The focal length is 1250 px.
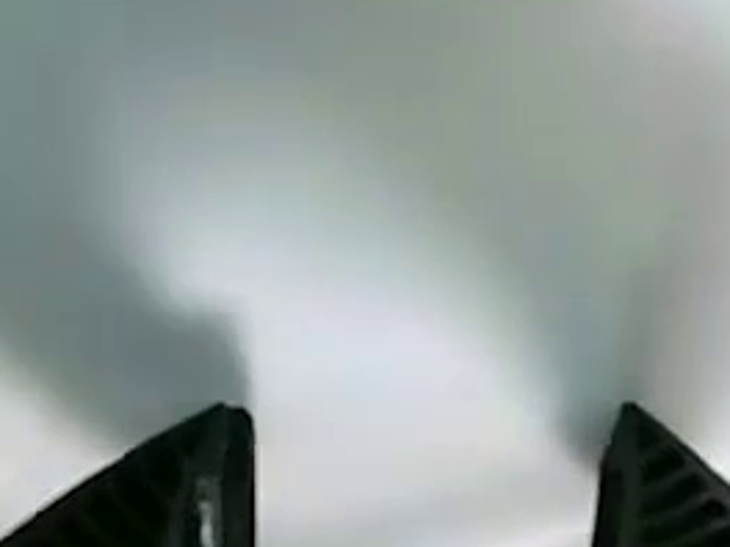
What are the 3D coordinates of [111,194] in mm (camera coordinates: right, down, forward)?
(-28, -9, 139)

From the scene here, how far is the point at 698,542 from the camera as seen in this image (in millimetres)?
122

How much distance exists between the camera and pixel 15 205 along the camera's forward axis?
13.9 cm

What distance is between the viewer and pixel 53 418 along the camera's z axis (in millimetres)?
149

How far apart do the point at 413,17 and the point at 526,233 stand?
28 millimetres

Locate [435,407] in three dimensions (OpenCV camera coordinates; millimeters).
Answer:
(8, 16, 146)

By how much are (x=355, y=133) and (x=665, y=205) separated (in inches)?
1.36

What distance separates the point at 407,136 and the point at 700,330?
0.039m

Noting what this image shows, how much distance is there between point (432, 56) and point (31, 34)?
0.043 metres

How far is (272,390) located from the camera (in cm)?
14.8

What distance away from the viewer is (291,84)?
135 millimetres

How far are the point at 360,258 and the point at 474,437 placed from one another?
2.4 cm

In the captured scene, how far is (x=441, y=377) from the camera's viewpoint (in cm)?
14.7

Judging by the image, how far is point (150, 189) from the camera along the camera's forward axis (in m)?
0.139

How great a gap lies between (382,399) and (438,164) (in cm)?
2.9

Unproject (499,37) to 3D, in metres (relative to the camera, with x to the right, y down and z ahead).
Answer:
(0.014, -0.025, 0.133)

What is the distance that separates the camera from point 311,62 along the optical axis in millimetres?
134

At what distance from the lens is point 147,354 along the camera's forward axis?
0.480ft
